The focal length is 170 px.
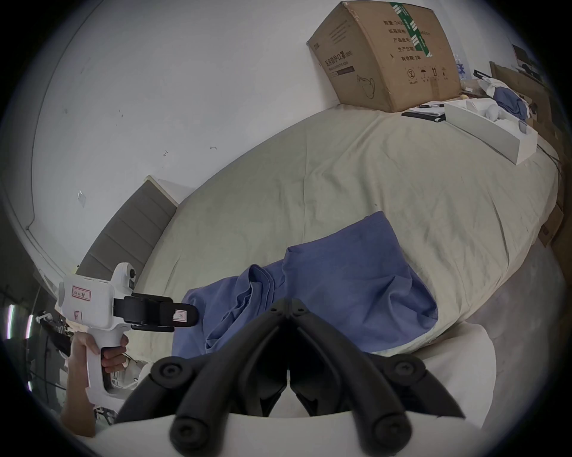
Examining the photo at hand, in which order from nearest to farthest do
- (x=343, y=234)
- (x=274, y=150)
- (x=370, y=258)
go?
(x=370, y=258), (x=343, y=234), (x=274, y=150)

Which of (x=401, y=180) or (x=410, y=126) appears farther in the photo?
(x=410, y=126)

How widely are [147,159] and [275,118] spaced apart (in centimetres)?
104.9

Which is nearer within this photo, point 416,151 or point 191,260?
point 416,151

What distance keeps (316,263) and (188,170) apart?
1299 mm

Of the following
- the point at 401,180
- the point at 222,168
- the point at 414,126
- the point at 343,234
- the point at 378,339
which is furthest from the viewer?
the point at 222,168

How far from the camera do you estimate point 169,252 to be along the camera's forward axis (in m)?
0.616

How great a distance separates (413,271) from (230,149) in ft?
4.040

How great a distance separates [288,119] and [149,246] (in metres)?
1.244

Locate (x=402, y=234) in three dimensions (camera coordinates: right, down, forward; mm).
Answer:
(160, 8, 198)

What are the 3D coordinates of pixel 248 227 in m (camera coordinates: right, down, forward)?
(-0.091, -0.003, 0.403)

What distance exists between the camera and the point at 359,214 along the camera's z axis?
0.848 ft

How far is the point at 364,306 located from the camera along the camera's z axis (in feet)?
0.490

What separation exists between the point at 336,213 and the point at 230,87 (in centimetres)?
109.8

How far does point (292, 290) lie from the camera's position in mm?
211

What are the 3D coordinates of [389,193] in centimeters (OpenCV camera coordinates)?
(17.8, -6.1, 25.2)

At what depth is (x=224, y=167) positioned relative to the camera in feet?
3.626

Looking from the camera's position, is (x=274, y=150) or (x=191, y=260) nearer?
(x=191, y=260)

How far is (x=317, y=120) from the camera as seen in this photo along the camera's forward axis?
790mm

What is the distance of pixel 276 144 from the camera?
0.801m

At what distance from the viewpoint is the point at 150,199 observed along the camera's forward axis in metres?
1.011

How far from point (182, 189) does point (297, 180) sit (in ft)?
3.930

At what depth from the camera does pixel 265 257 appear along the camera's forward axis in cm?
30.6
